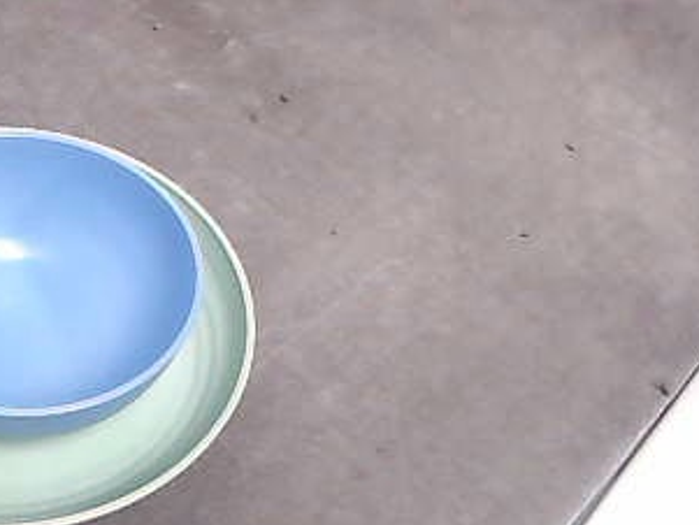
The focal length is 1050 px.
**farther from camera: the bowl located at 10,277 than the point at 219,142?**
no

**Say the depth of the point at 75,410. Report lengths in meters. Leave out the unit.**
0.379

**The point at 337,468 is less than 0.3 metres from camera, true?**
no

**Looking from the camera, how much further away is the point at 467,145 than the point at 330,356, in meters? Leave out the unit.**
0.115

**Compared with the point at 586,312, is the point at 488,505 farther from the camera?**
no

**Give me the direct distance from the point at 337,468 to the bowl located at 10,277. Report lengths in meters. Leave out the unit.**
0.164

**Give an estimate of the distance between the point at 219,142 and the point at 488,505. Report lengths in meters. Leave out the unit.**
0.230

